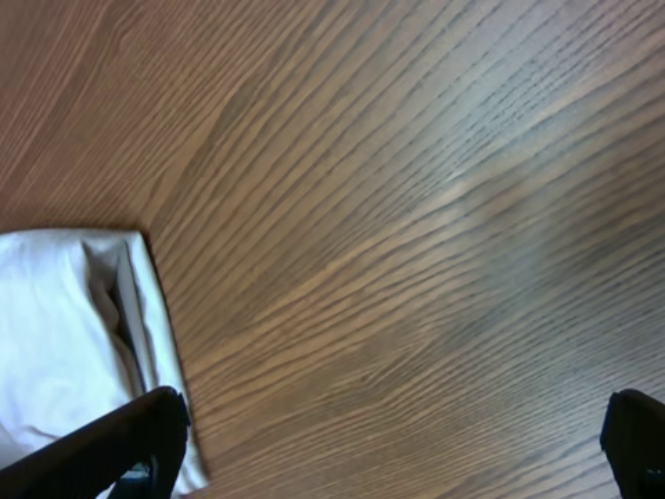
(1) How far must the fingertips go to be at the cloth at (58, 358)?
(a) 67 cm (b) 124 cm (c) 36 cm
Solution: c
